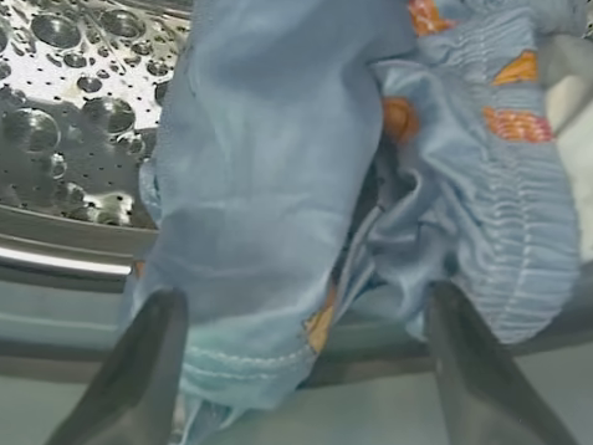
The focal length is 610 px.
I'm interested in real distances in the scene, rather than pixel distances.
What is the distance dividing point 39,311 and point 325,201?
0.09m

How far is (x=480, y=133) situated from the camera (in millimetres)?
131

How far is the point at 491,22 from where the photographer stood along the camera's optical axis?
155 millimetres

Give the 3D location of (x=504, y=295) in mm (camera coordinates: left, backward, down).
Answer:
(-42, -123, 15)

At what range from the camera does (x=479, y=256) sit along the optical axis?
0.12 metres

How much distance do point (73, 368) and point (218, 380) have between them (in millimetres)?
59

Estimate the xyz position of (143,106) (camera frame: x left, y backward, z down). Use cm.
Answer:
(8.7, -34.9, -6.6)

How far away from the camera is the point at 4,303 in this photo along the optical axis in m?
0.16

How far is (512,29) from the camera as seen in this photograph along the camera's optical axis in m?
0.15

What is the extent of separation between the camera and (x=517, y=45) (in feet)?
0.49

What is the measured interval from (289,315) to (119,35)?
31.4 centimetres

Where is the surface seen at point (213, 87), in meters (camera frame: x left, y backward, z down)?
(0.019, -0.139, -0.031)

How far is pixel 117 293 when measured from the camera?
0.557ft

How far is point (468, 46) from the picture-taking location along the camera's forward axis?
15.1cm

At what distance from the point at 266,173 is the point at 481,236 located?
0.148ft

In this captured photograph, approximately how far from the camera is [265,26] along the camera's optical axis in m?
0.14

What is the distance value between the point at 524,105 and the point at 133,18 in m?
0.31
